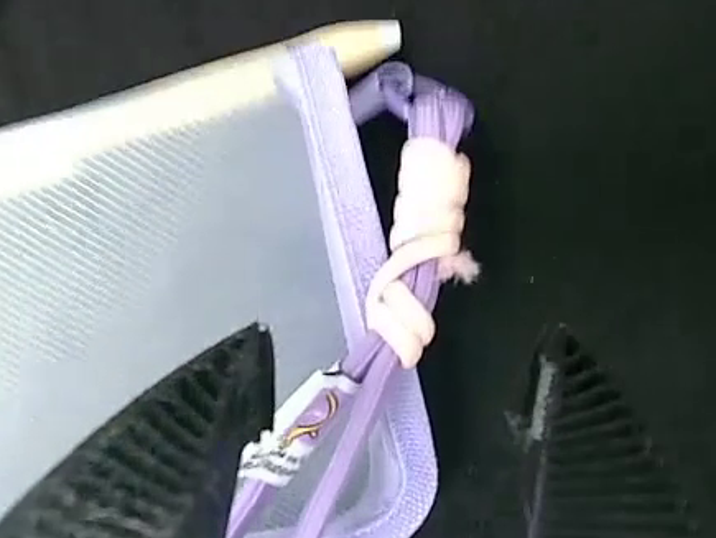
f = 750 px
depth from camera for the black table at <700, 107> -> about 180 mm
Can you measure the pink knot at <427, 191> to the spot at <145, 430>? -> about 89 mm
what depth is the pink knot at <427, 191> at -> about 167 mm
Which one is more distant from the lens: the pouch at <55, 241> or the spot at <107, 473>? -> the pouch at <55, 241>
